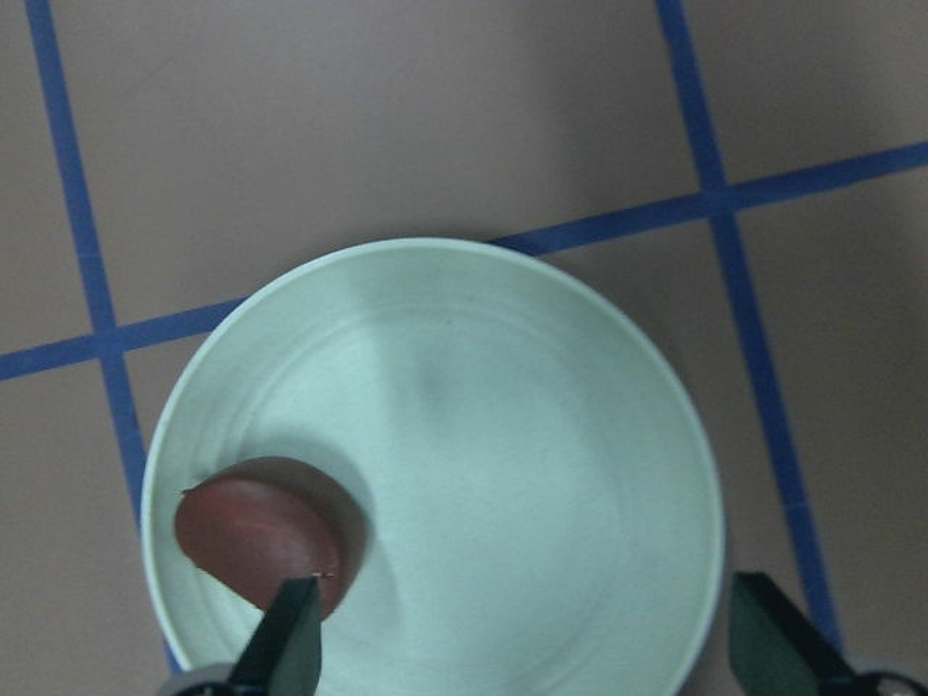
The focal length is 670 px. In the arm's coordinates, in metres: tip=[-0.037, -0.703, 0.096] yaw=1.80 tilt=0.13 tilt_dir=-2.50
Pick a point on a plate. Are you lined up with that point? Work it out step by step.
Plate: at (514, 438)
Where the gripper would land: (514, 508)
Offset right in the image ≈ 0.001 m
Offset up in the image ≈ 0.025 m
Image right, in the arm's axes = (cos(yaw), sin(yaw)) = (cos(1.80), sin(1.80)) = (-0.227, 0.974)
Image up, in the arm's axes = (-sin(yaw), cos(yaw)) = (-0.974, -0.227)
Move = offset right · image right + offset up · image up = 0.001 · (-0.227, 0.974) + 0.025 · (-0.974, -0.227) = (-0.025, -0.005) m
New position = tip + move = (-0.037, -0.703) + (-0.025, -0.005) = (-0.062, -0.708) m
Distance to move = √((-0.025)² + (-0.005)²) = 0.025 m
Lined up (within 0.02 m)? 0.025 ≥ 0.02, so no
